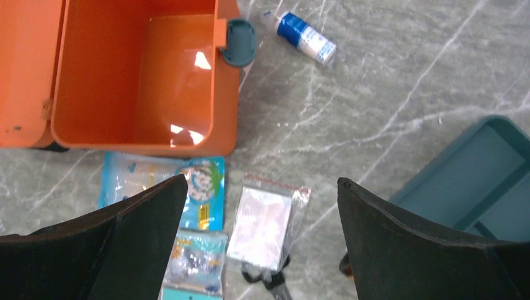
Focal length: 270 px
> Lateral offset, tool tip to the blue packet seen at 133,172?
Left 18.1 centimeters.
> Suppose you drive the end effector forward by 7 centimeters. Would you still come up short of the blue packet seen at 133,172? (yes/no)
Yes.
